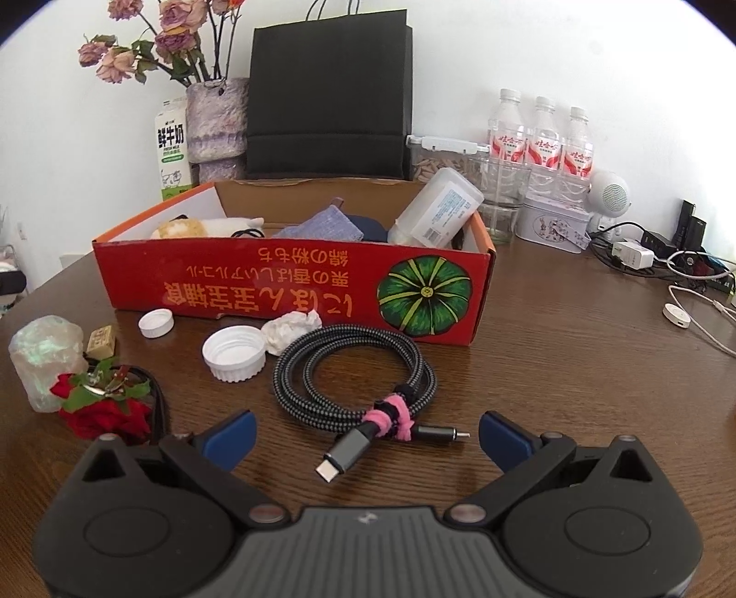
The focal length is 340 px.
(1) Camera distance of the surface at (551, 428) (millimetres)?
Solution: I'd estimate 172 millimetres.
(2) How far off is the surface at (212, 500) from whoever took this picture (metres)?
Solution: Roughly 0.059 metres from the viewpoint.
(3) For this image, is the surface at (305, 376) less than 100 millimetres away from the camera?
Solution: No.
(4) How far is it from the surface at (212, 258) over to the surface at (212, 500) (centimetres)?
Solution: They're about 19.3 centimetres apart.
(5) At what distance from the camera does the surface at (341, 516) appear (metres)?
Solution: Roughly 0.055 metres from the viewpoint.
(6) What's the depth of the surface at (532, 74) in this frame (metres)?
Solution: It's 0.401 metres away.
